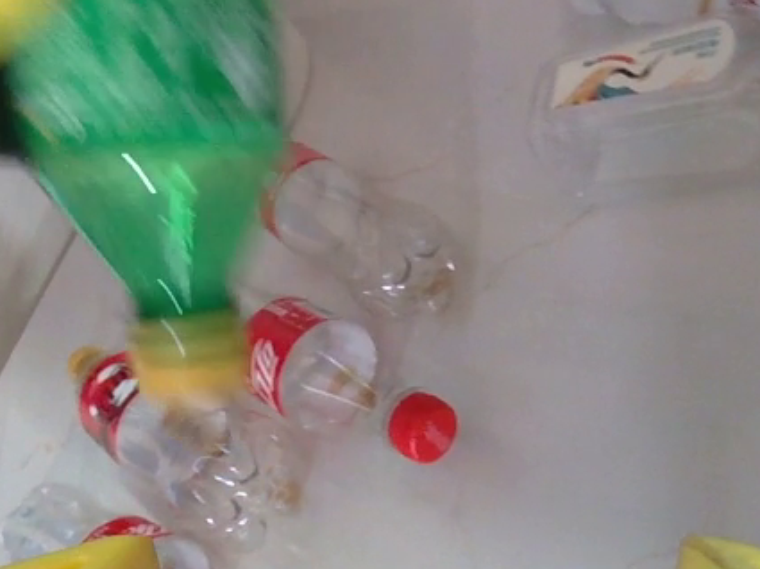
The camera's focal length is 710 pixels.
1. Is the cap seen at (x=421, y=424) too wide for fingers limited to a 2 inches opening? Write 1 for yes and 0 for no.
0
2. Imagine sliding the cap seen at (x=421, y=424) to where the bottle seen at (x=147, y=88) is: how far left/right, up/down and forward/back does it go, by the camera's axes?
Left: 2.4 inches / up: 3.7 inches / back: 6.2 inches.
